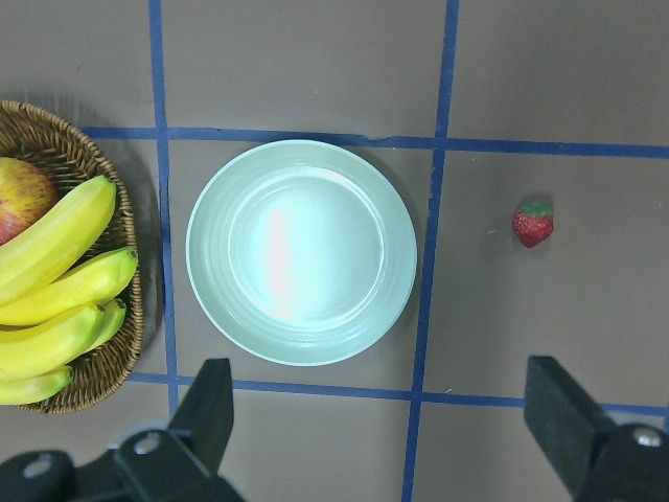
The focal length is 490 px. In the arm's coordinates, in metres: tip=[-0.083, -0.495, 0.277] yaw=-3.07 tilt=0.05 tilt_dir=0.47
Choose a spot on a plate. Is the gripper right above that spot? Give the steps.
Plate: at (300, 237)
Where the gripper would land: (376, 225)
Offset right in the picture ≈ -0.067 m
Offset up in the picture ≈ -0.011 m
Picture right, in the arm's axes = (cos(yaw), sin(yaw)) = (cos(-3.07), sin(-3.07)) = (-0.997, -0.072)
Picture up, in the arm's axes = (-sin(yaw), cos(yaw)) = (0.072, -0.997)
Move = offset right · picture right + offset up · picture up = -0.067 · (-0.997, -0.072) + (-0.011) · (0.072, -0.997) = (0.066, 0.016) m
Target = tip + move = (-0.083, -0.495) + (0.066, 0.016) = (-0.017, -0.479) m
Distance to move = √(0.066² + 0.016²) = 0.068 m
Lined up (within 0.02 m)? 0.068 ≥ 0.02, so no
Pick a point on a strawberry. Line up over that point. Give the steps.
Strawberry: at (533, 220)
Where the gripper would land: (376, 225)
Offset right in the picture ≈ 0.127 m
Offset up in the picture ≈ 0.006 m
Picture right, in the arm's axes = (cos(yaw), sin(yaw)) = (cos(-3.07), sin(-3.07)) = (-0.997, -0.072)
Picture up, in the arm's axes = (-sin(yaw), cos(yaw)) = (0.072, -0.997)
Move = offset right · picture right + offset up · picture up = 0.127 · (-0.997, -0.072) + 0.006 · (0.072, -0.997) = (-0.126, -0.015) m
Target = tip + move = (-0.083, -0.495) + (-0.126, -0.015) = (-0.209, -0.510) m
Distance to move = √((-0.126)² + (-0.015)²) = 0.127 m
Lined up to begin with (within 0.02 m)? 0.127 ≥ 0.02, so no
